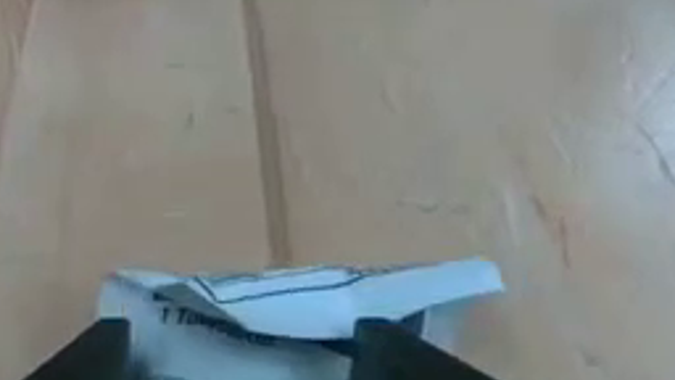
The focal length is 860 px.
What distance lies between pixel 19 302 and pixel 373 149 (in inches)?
2.16

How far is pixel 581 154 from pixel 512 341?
0.123 ft

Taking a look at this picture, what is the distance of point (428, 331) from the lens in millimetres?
104

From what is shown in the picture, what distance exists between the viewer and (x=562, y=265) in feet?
0.381

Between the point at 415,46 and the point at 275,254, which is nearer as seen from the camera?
the point at 275,254

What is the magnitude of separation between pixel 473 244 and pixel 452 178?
1.2cm

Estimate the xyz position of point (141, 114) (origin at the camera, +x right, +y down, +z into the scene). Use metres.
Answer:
(-0.029, -0.011, 0.123)

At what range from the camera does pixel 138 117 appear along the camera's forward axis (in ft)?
0.403

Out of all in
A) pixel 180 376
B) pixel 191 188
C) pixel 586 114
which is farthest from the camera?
pixel 586 114

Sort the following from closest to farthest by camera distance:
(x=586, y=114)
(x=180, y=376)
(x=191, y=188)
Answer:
(x=180, y=376), (x=191, y=188), (x=586, y=114)

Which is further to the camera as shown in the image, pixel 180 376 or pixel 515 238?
pixel 515 238

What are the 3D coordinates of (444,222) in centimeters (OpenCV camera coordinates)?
(1.3, 0.4, 11.7)

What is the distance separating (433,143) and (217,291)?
0.047 m

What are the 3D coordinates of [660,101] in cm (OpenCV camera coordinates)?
(4.9, -1.3, 14.4)

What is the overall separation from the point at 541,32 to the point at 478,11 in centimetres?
1.1

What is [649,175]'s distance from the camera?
0.430 ft

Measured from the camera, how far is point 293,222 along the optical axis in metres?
0.113

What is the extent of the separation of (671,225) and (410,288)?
4.3cm

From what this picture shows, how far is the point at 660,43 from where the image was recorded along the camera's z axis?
0.155 meters

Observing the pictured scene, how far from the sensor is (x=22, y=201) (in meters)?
0.107

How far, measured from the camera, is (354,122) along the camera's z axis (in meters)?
0.129

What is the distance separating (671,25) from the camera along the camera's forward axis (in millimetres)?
161
